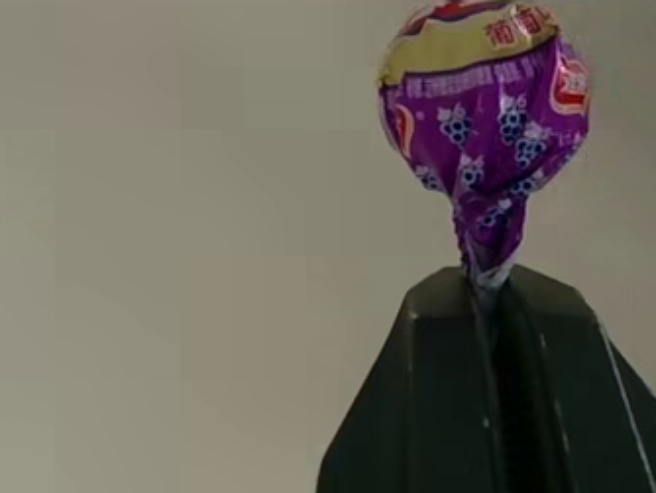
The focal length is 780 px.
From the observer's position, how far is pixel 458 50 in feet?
0.287

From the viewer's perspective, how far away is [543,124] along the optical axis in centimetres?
8.5

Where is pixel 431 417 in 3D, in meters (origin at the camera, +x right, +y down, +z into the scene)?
(0.009, 0.015, 0.065)

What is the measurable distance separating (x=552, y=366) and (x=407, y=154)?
1.30 inches

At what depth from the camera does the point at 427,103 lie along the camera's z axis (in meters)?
0.088

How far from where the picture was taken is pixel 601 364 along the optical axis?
0.232ft

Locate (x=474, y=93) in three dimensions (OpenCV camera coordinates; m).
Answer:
(0.017, -0.017, 0.086)

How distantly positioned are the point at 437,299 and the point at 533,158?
20mm

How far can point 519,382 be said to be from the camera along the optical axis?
0.242ft

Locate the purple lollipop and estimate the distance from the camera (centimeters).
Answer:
[486,110], 8.5 centimeters

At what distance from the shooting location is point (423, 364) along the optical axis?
0.072 meters

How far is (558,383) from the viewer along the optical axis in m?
0.068

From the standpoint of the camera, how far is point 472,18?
3.49 inches
